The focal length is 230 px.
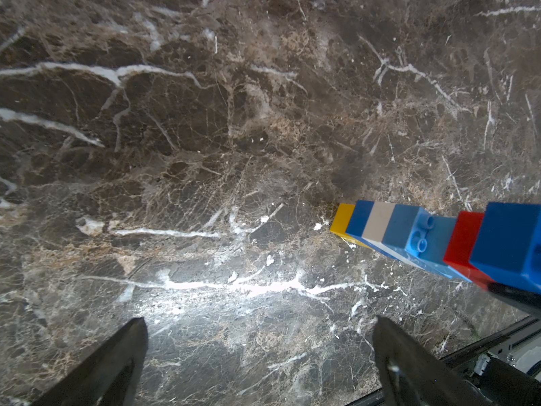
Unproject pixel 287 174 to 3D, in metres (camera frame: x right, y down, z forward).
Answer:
(0.016, -0.026, 0.226)

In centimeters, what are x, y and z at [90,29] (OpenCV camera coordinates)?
(-12.3, -11.1, 15.0)

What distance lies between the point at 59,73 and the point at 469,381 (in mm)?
642

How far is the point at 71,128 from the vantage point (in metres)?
0.150

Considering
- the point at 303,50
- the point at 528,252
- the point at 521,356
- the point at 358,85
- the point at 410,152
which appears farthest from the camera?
the point at 521,356

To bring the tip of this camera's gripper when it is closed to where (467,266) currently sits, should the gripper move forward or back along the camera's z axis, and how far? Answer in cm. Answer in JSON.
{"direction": "forward", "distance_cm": 3.4}

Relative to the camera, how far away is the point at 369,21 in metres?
0.253

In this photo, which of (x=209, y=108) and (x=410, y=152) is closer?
(x=209, y=108)

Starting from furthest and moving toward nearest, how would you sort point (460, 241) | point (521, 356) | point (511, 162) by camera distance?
point (521, 356) → point (511, 162) → point (460, 241)

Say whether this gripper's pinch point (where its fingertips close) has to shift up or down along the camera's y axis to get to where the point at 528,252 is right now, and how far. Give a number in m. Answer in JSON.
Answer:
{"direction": "up", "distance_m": 0.031}

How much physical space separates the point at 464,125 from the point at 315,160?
265mm

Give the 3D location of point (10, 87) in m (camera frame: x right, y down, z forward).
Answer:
(-0.164, -0.068, 0.135)

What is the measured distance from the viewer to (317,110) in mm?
234

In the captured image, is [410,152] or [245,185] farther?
[410,152]

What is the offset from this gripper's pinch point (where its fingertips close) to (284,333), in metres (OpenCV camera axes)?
(0.018, 0.078, 0.146)

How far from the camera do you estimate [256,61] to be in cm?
20.2

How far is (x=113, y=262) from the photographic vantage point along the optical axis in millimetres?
167

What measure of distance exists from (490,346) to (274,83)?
22.13 inches

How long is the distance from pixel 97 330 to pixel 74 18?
0.682 feet

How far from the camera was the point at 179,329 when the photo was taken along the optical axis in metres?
0.194

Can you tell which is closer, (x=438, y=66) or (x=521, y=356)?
(x=438, y=66)

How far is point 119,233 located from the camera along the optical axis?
16.7 centimetres

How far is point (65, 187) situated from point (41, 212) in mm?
21

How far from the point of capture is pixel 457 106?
0.333 meters

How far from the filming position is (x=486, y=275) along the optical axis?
0.126 m

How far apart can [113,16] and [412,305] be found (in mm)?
440

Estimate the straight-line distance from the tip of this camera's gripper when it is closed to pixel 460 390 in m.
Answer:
0.064
